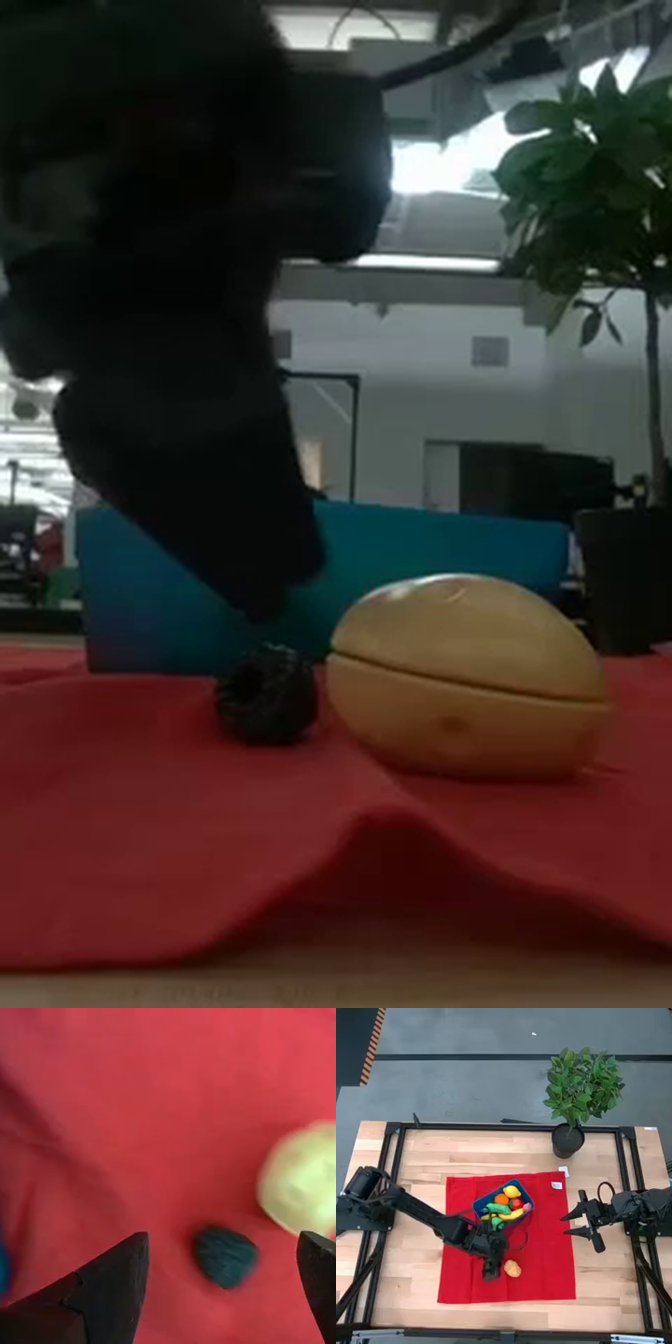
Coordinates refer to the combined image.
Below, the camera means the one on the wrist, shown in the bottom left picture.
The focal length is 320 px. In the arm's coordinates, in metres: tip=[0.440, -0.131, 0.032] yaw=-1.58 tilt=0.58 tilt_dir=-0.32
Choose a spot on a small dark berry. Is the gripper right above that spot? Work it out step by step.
Small dark berry: at (224, 1255)
Going straight down, the gripper lands at: (194, 1248)
Offset right in the image ≈ 0.013 m
Offset up in the image ≈ -0.003 m
Image right, in the arm's axes = (cos(yaw), sin(yaw)) = (cos(-1.58), sin(-1.58)) = (-0.009, -1.000)
Image up, in the arm's axes = (-sin(yaw), cos(yaw)) = (1.000, -0.009)
Move = offset right × image right + offset up × image up = 0.013 × (-0.009, -1.000) + (-0.003) × (1.000, -0.009) = (-0.003, -0.013) m
Goal = tip + move = (0.440, -0.131) + (-0.003, -0.013) = (0.437, -0.144) m
Distance to move = √((-0.003)² + (-0.013)²) = 0.013 m
Lined up (within 0.02 m)? 0.013 < 0.02, so yes
